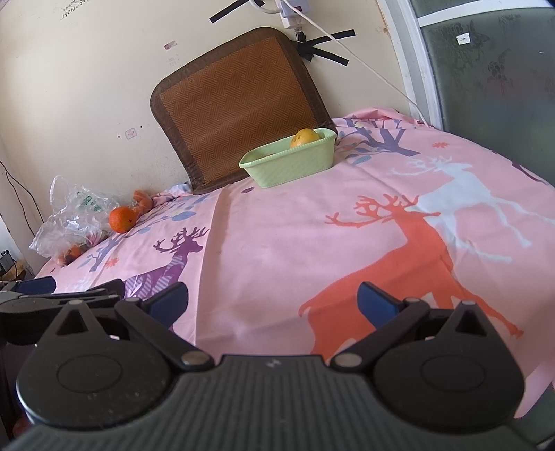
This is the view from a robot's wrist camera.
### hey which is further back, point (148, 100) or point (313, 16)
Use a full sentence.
Of point (148, 100) and point (313, 16), the more remote from the camera is point (148, 100).

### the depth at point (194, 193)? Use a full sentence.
The range from the camera to point (194, 193) is 61.6 centimeters.

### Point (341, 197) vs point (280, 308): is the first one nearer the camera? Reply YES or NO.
NO

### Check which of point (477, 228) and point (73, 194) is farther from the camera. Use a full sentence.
Given point (477, 228) and point (73, 194), the farther one from the lens is point (73, 194).

